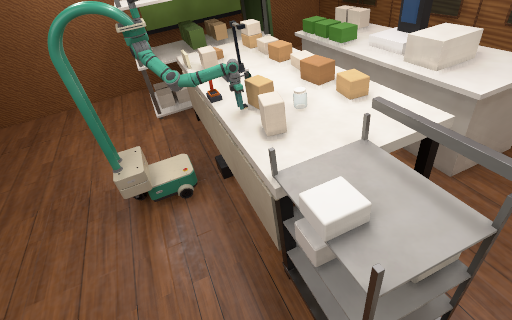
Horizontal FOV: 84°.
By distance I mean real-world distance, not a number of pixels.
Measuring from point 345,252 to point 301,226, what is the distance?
1.041 feet

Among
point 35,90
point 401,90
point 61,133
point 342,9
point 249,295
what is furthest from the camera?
point 35,90

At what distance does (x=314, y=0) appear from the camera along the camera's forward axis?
209.89 inches

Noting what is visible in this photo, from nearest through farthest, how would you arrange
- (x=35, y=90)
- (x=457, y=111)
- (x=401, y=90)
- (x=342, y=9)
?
(x=457, y=111)
(x=401, y=90)
(x=342, y=9)
(x=35, y=90)

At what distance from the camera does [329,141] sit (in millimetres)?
1524

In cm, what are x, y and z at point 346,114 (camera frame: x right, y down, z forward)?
(54.8, -27.6, 172.3)

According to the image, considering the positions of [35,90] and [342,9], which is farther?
[35,90]

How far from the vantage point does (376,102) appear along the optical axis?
134.4 cm

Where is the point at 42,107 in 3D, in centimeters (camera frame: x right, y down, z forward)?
(-337.6, -83.0, 449.5)

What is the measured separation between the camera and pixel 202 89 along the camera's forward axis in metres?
2.367

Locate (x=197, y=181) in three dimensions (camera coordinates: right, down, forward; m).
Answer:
(-0.559, 0.205, 2.717)

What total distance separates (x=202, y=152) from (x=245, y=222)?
1.160 meters

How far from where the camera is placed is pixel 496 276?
164.3 cm

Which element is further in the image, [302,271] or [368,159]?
[302,271]

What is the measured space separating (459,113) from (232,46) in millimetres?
2352

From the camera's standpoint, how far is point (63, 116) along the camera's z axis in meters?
4.471

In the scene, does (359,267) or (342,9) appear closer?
(359,267)

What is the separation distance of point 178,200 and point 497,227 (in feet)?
7.182

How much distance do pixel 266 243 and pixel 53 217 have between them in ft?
6.560

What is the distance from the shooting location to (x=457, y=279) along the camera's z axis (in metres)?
1.119

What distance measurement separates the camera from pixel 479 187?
2182 millimetres

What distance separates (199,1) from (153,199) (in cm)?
356.7

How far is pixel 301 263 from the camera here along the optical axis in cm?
155.5
